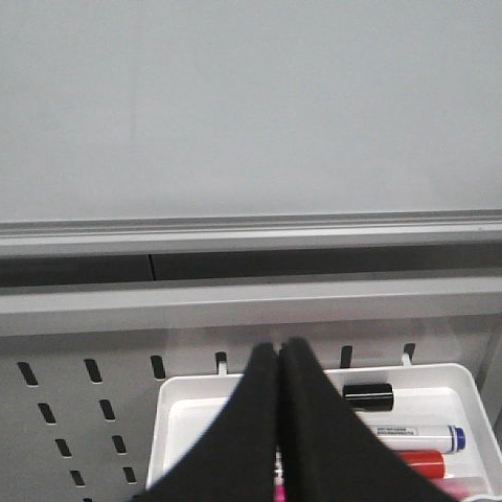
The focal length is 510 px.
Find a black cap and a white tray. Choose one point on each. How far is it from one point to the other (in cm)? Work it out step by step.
Black cap: pixel (368, 396), depth ≈ 34.3 cm
White tray: pixel (472, 390), depth ≈ 33.9 cm
Difference in the image plane ≈ 6.7 cm
Depth difference = 34.3 - 33.9 = 0.4 cm
Straight-line distance = sqrt(difference in the image plane^2 + depth difference^2) = sqrt(6.7^2 + 0.4^2) = 6.7 cm
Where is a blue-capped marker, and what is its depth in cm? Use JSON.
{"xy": [415, 432], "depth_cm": 32.9}
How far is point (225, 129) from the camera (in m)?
0.23
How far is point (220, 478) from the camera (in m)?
0.07
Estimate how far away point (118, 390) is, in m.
0.34
